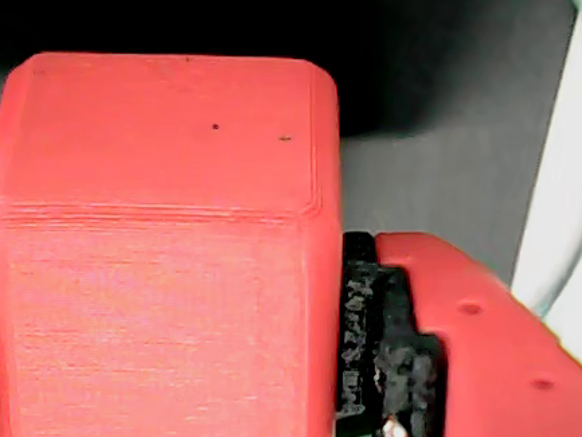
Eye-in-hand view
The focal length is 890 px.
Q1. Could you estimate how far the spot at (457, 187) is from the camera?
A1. 64 millimeters.

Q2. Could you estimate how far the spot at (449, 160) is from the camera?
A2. 64 millimeters.

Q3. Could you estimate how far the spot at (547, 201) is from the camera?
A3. 65 millimeters.

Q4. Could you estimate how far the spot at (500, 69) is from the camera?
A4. 61 millimeters.

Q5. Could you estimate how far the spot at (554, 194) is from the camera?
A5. 65 millimeters.

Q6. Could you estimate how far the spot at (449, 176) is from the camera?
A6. 64 millimeters.

